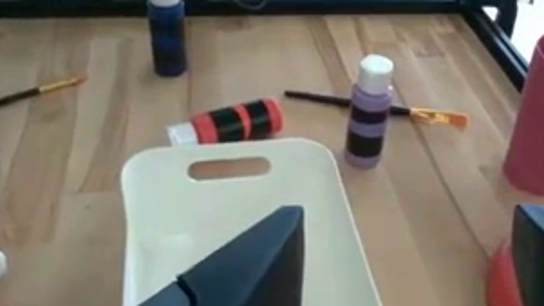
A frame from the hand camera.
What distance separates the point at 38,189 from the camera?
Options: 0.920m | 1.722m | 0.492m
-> 0.492m
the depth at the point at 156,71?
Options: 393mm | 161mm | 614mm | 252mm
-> 614mm
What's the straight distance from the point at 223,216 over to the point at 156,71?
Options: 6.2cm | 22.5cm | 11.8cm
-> 22.5cm
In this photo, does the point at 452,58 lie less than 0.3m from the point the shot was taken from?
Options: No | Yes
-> No
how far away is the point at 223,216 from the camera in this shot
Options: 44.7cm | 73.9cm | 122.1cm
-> 44.7cm
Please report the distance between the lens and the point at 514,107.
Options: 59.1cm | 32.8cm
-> 59.1cm
